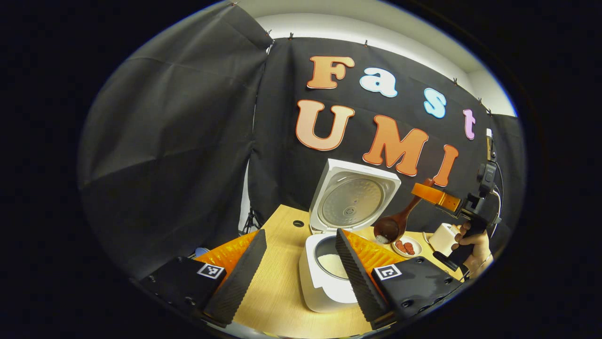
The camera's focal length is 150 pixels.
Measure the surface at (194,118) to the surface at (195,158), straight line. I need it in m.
0.195 m
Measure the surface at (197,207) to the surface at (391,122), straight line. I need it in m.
1.128 m
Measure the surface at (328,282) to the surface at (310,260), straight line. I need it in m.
0.086 m
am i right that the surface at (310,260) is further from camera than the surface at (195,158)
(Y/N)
N
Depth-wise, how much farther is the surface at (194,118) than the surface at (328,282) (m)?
0.234 m
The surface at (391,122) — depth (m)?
0.672 m
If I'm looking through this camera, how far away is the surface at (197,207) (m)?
0.598 m
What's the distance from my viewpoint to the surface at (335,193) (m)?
0.361 m
